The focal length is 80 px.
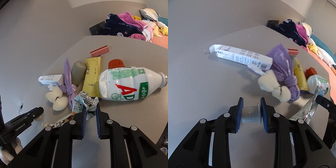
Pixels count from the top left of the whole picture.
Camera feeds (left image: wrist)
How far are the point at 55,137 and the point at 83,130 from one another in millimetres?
30

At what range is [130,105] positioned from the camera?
12.6 centimetres

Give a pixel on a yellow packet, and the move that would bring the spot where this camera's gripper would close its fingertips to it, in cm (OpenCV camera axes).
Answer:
[92, 77], offset (0.6, -5.6, 4.9)

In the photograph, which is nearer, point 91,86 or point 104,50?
point 91,86

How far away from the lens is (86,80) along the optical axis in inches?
6.94

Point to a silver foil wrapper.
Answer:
(86,100)

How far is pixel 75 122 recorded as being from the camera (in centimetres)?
7.6

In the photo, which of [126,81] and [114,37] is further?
[114,37]

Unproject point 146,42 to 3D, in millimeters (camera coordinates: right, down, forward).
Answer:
(229, -162, 196)

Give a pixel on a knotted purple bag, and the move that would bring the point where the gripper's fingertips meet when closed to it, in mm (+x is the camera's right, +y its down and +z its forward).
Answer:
(69,80), offset (-49, -51, 64)

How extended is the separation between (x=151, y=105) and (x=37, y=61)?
46.4cm

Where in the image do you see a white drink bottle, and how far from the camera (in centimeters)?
[129, 85], 11.5 centimeters

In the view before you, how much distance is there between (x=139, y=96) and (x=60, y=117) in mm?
182

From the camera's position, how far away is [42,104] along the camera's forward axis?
0.794 ft

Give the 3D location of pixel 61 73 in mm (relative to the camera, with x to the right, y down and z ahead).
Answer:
(-88, -42, 295)

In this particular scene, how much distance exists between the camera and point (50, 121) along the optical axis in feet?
0.615

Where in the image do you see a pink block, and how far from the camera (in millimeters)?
[100,51], 240 millimeters

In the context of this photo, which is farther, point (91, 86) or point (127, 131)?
point (91, 86)

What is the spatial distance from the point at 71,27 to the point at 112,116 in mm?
465

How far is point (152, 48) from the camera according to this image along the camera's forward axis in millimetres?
169

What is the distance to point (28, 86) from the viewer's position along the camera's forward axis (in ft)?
1.167

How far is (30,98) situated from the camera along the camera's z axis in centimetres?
31.6
